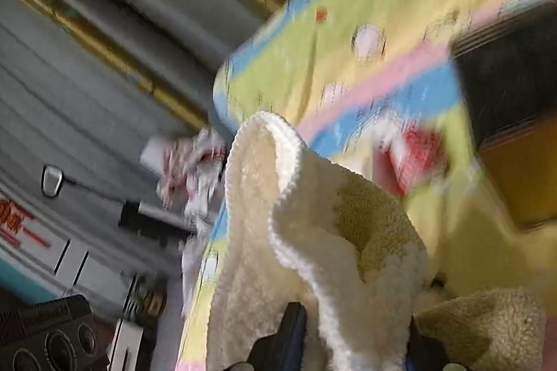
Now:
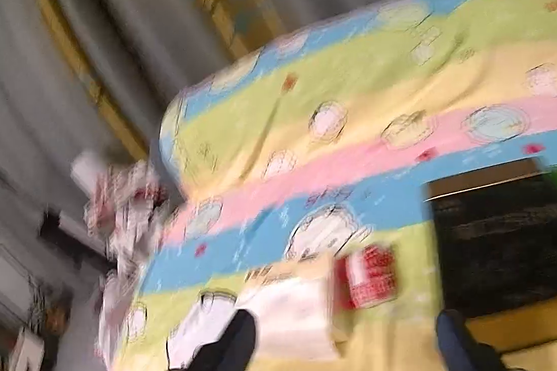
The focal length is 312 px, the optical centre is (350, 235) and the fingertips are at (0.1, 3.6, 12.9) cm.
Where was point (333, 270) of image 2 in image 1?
[375, 154]
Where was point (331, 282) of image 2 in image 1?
[373, 162]
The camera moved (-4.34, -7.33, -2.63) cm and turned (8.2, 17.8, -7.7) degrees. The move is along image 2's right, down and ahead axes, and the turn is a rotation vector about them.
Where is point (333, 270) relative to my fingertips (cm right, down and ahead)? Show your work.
In image 1: (375, 154)
Lens distortion: small
Corrected for the turn = (375, 154) rotated by (-8.2, -17.8, 7.7) degrees = (285, 197)
Parallax in y = 197 - 270 = -73 px
Pixels from centre = 197 - 235 = -38 px
Depth = (focal length · move down - pixels from centre · move ahead) / parallax = (312 · (-7.33) - (-38) · (-2.63)) / (-73) = (-2286.96 - 99.94) / (-73) = -2386.9 / (-73) = 32.7 cm
Right of the camera = (x - centre x) · depth / focal length = (333 - 350) · 32.7 / 312 = -1.8 cm
Down from the camera = (y - centre y) · depth / focal length = (270 - 235) · 32.7 / 312 = 3.7 cm
From the fingertips = (right, down, depth) - fingertips = (-1.8, 3.7, 32.7) - (0.1, 3.6, 12.9) = (-1.9, 0.1, 19.8) cm
Would the fingertips close on that exact spot? no
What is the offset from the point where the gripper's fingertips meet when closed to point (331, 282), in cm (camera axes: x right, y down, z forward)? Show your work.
In image 1: (373, 162)
Lens distortion: small
Corrected for the turn = (373, 162) rotated by (-8.2, -17.8, 7.7) degrees = (282, 204)
Parallax in y = 204 - 282 = -78 px
Pixels from centre = 204 - 235 = -31 px
Depth = (focal length · move down - pixels from centre · move ahead) / parallax = (312 · (-7.33) - (-31) · (-2.63)) / (-78) = (-2286.96 - 81.53) / (-78) = -2368.49 / (-78) = 30.4 cm
Right of the camera = (x - centre x) · depth / focal length = (331 - 350) · 30.4 / 312 = -1.9 cm
Down from the camera = (y - centre y) · depth / focal length = (282 - 235) · 30.4 / 312 = 4.6 cm
From the fingertips = (right, down, depth) - fingertips = (-1.9, 4.6, 30.4) - (0.1, 3.6, 12.9) = (-2.0, 1.0, 17.5) cm
Would the fingertips close on that exact spot? no
